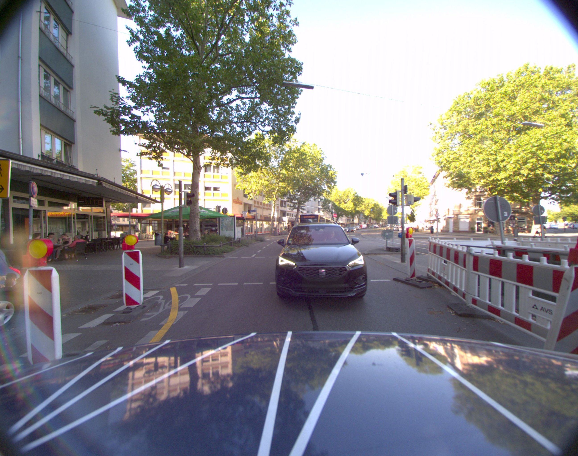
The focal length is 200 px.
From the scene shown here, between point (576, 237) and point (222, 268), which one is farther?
point (576, 237)

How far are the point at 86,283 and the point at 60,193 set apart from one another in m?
8.20

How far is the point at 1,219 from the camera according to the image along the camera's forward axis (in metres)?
7.85

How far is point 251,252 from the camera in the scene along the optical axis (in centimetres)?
1283

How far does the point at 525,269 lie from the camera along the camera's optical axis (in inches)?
97.9

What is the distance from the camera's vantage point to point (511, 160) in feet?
74.6

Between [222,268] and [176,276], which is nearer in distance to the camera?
[176,276]

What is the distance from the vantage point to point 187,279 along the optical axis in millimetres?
6703

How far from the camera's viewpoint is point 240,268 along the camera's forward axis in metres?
8.18

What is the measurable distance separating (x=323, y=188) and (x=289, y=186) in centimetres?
1770

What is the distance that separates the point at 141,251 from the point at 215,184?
19709 millimetres

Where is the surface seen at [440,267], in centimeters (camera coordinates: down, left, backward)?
(86, -343, -461)

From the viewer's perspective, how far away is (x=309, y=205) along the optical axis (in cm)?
7330

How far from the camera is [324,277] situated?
3.39 metres

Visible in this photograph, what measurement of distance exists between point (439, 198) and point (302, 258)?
63937 millimetres

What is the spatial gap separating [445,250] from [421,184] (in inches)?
2104

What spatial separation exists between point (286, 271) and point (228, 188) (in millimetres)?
30986

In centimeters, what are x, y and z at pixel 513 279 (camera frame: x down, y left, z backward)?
(64, -290, -264)

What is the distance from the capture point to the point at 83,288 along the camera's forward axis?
5.68m

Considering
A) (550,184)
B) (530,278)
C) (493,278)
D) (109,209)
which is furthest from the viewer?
(550,184)

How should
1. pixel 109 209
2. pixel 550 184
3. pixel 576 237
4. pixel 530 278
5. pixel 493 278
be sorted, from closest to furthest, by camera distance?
pixel 530 278, pixel 493 278, pixel 109 209, pixel 576 237, pixel 550 184

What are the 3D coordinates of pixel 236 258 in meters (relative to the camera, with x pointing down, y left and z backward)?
(1.49, 2.77, -10.58)
